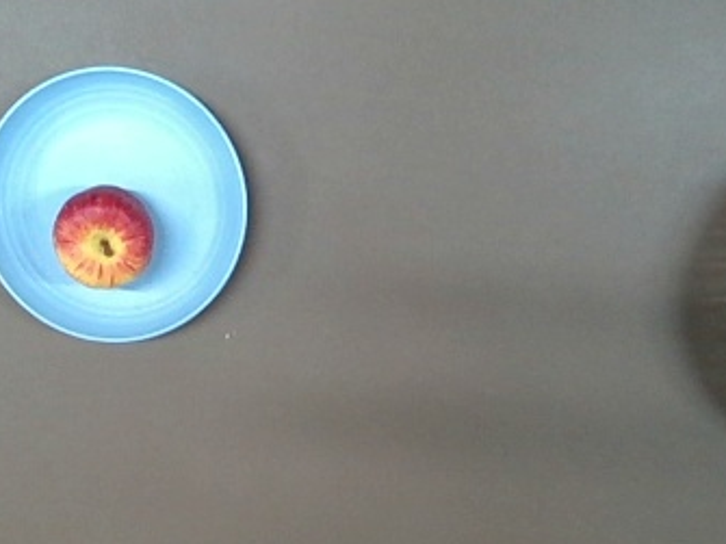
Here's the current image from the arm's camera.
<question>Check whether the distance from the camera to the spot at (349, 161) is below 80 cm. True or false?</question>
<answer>true</answer>
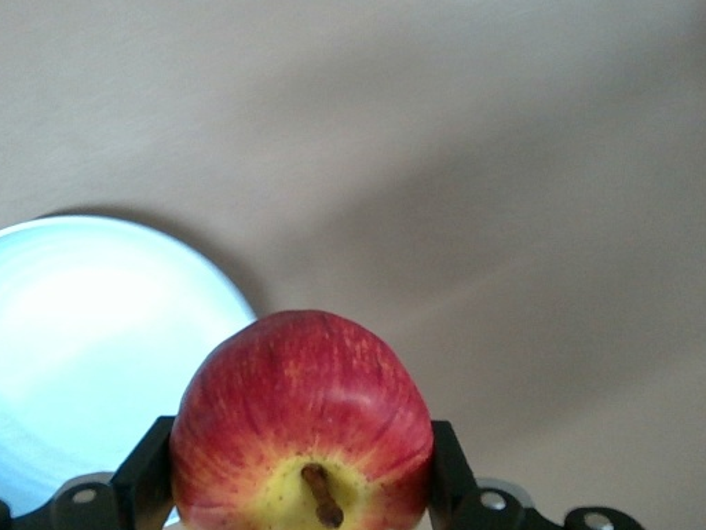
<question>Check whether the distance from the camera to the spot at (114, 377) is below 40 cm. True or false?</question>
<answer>true</answer>
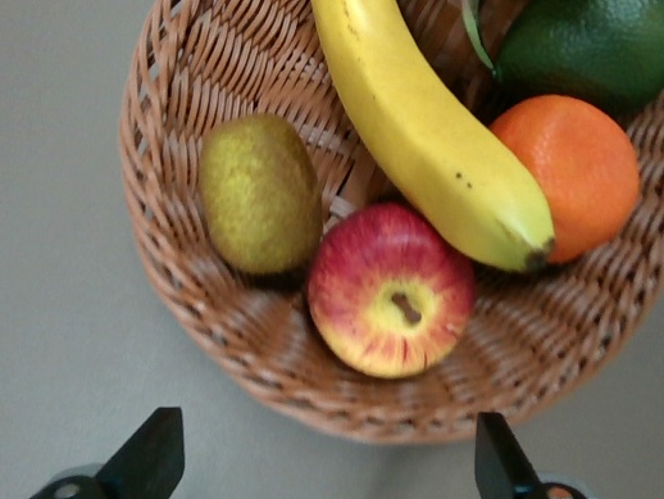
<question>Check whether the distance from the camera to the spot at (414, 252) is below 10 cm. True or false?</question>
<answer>false</answer>
